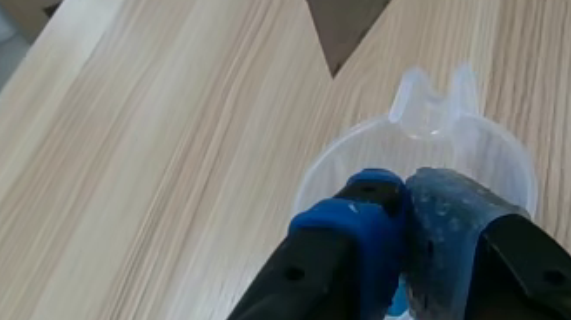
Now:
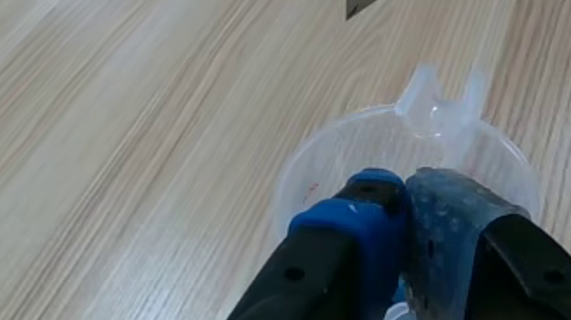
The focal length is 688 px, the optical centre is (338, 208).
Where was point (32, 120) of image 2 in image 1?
[74, 188]
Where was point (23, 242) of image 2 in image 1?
[85, 302]
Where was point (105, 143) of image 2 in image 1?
[142, 196]
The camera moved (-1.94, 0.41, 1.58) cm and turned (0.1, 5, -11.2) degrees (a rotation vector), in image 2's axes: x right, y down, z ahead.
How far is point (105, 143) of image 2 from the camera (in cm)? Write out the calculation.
Same point in image 1: (142, 196)
Lens distortion: small
Corrected for the turn = (142, 196) rotated by (-0.1, -5, 11.2) degrees = (82, 152)
Shift in x = 82 - 105 = -23 px
Pixels from centre = 82 - 338 = -256 px
Depth = (focal length * move right - pixels from centre * move ahead) / shift = (688 * (-1.94) - (-256) * 1.58) / (-23) = (-1334.72 - (-404.48)) / (-23) = -930.24 / (-23) = 40.4 cm
